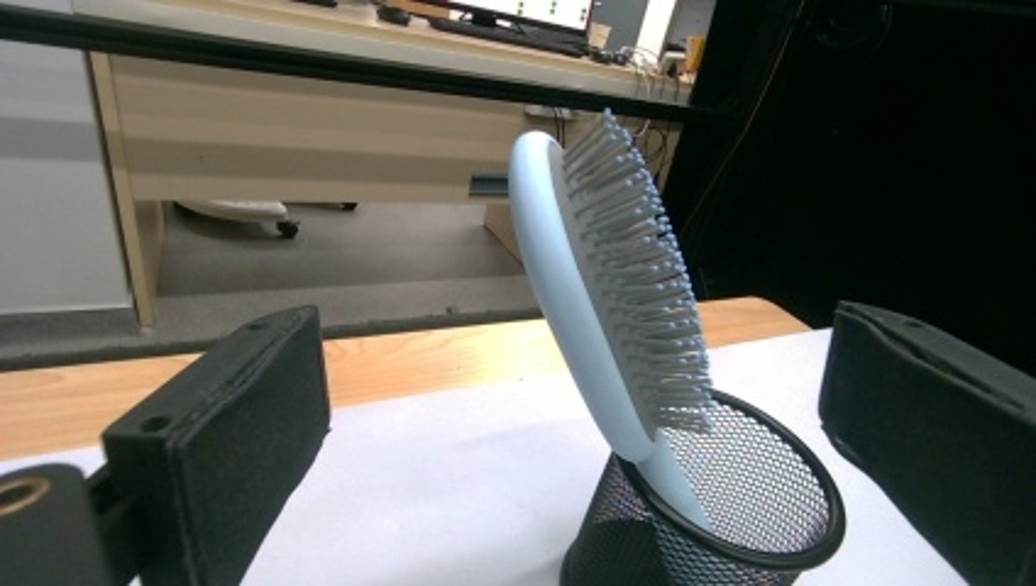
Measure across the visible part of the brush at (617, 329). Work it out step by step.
True span ~ 4.0 cm
Opposite edges: (563, 348), (696, 304)
Span in the image = sqrt((696 - 563)**2 + (348 - 304)**2) = 140 px
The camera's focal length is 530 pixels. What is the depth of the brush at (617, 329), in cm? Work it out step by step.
Depth = focal length * true span / span in the image = 530 * 4.0 / 140 = 15.1 cm
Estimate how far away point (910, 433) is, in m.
0.075
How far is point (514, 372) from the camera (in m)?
0.410
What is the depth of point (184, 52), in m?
0.775
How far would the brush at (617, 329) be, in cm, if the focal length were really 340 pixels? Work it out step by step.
Depth = focal length * true span / span in the image = 340 * 4.0 / 140 = 9.7 cm
